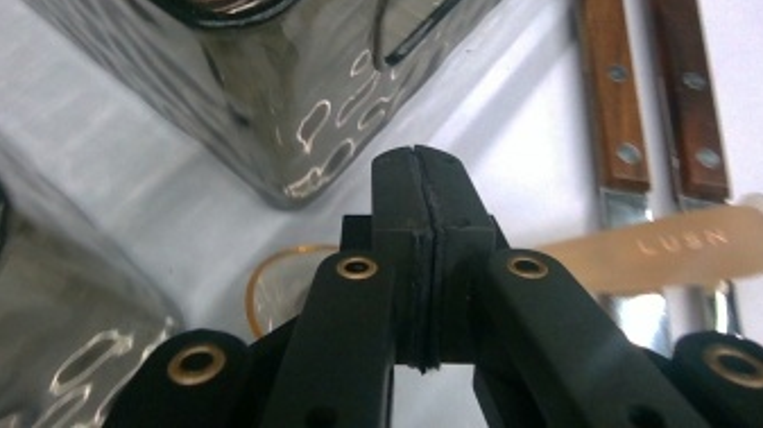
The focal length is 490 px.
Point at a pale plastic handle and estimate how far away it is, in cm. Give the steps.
Location: (727, 241)
Edges: (669, 217), (676, 283)
Apparent size = sqrt((676 - 669)^2 + (283 - 217)^2) = 66 px
True size ≈ 1.5 cm
Distance = focal length * true size / apparent size = 490 * 1.5 / 66 = 11.1 cm
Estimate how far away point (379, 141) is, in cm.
14.9
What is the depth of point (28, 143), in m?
0.15
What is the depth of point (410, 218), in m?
0.08
